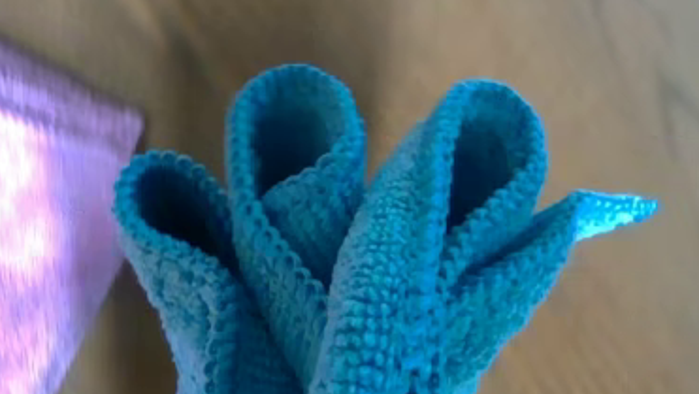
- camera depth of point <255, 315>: 10.9 centimeters
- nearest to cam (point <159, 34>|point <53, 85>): point <53, 85>
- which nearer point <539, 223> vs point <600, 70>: point <539, 223>
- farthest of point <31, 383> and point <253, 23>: point <253, 23>
